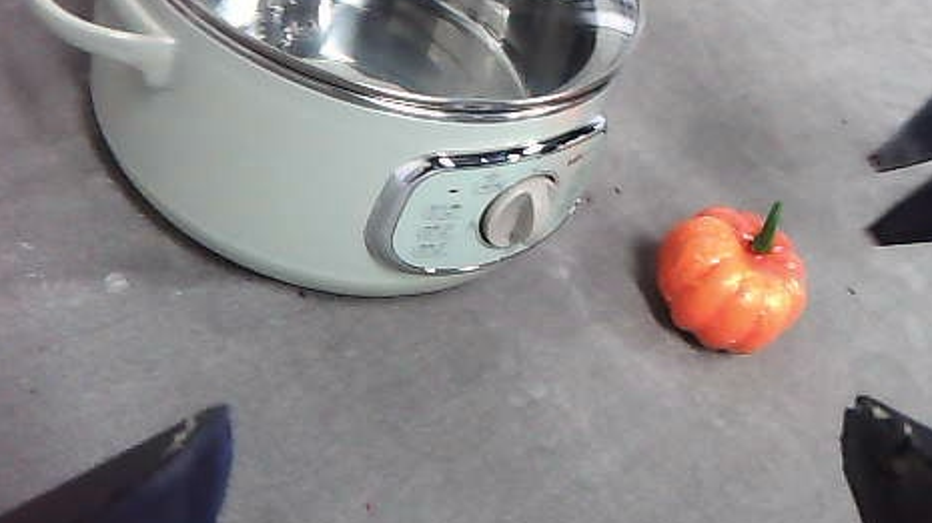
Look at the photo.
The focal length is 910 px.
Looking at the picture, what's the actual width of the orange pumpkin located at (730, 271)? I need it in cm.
7.9 centimeters or so.
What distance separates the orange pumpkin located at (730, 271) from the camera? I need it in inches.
Depth: 19.0 inches.
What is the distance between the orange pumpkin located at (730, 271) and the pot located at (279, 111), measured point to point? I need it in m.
About 0.251 meters apart.
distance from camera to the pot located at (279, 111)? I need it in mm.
Maybe 345 millimeters.
